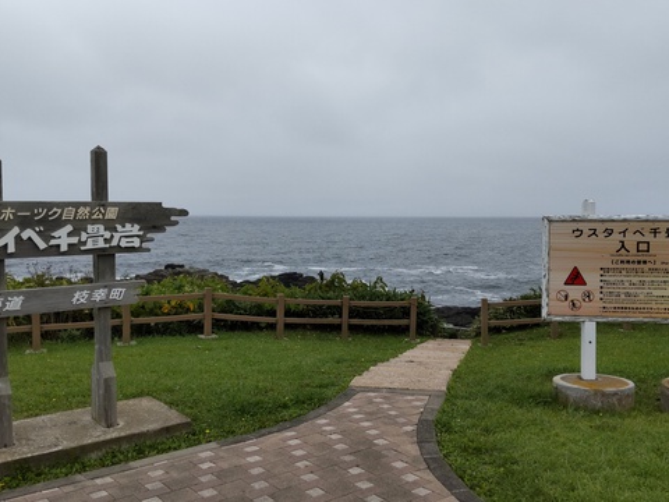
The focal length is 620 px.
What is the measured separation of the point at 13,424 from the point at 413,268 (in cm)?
4317

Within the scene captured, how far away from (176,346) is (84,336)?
83.1 inches

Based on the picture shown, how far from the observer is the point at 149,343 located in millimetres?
11292

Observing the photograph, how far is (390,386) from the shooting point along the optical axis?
26.4 ft

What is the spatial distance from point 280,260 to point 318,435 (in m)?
51.2

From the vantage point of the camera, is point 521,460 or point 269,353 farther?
point 269,353

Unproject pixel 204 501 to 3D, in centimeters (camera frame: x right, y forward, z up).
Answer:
(-98, 469, -188)

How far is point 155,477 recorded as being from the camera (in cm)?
516

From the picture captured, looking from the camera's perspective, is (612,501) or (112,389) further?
(112,389)

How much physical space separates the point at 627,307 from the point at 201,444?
4971 millimetres

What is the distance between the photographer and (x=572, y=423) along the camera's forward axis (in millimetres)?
6313

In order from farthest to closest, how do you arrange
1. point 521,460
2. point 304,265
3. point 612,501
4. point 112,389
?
point 304,265 > point 112,389 > point 521,460 > point 612,501

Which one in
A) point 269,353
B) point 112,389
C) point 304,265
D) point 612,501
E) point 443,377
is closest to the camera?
point 612,501

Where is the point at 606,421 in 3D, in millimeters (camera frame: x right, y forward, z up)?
(2835, 6338, -1777)

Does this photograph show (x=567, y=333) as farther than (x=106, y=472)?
Yes

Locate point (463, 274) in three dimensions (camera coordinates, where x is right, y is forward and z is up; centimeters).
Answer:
(925, 4407, -165)

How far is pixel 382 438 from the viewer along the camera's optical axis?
236 inches

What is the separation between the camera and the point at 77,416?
6.60m

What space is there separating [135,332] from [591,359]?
8.55 metres

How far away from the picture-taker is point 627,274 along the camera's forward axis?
23.3ft

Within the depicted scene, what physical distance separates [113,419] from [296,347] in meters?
5.08

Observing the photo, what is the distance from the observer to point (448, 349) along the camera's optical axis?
450 inches

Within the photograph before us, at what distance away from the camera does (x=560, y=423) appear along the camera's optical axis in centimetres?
631
